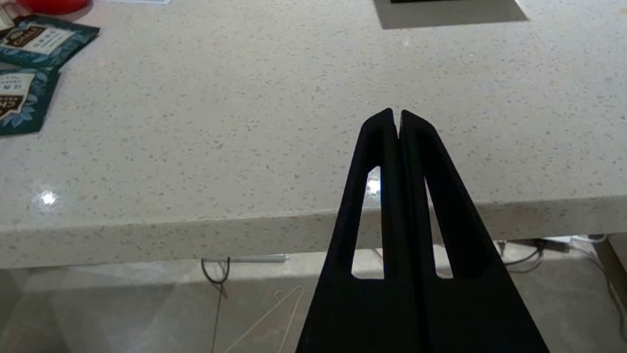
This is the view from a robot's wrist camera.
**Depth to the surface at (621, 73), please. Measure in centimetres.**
38.2 cm

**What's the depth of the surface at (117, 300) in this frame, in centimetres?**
129.9 cm

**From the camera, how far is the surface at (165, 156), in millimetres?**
338 mm

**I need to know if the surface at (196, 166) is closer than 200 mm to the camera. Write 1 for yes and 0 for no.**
0

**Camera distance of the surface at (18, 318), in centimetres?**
129.2 cm

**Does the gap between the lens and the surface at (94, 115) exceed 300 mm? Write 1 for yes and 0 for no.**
1

